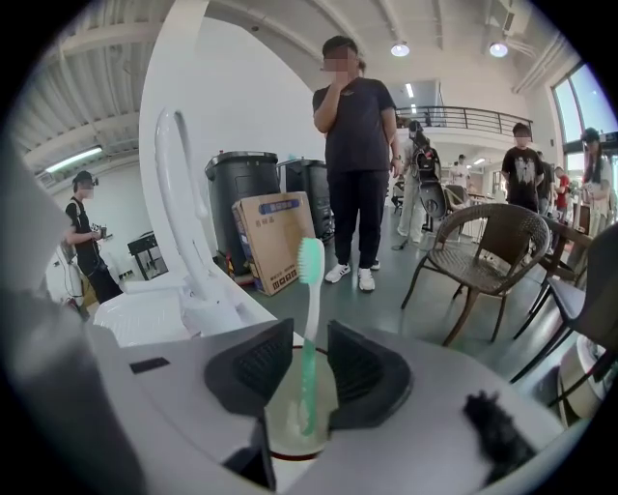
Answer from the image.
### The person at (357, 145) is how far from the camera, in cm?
Estimated at 69.4 centimeters.

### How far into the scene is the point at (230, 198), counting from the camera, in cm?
The point at (230, 198) sits about 90.2 centimeters away.

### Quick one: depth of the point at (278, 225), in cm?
It's 101.8 centimeters away.

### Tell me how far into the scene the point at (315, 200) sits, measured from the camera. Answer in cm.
I'd say 157.3 centimeters.

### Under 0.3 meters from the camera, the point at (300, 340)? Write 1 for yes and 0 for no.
1

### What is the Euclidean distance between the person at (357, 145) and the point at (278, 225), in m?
Close to 0.718 meters.

